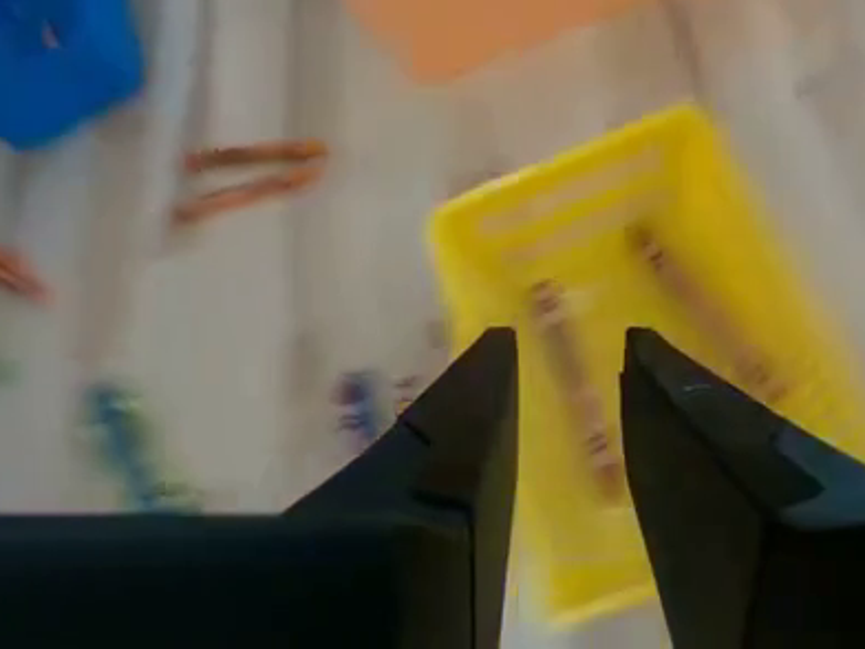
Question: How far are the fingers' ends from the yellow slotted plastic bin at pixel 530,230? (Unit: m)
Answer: 0.185 metres

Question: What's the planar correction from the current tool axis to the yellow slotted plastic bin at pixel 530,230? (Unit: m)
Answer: 0.004 metres left, 0.040 metres down

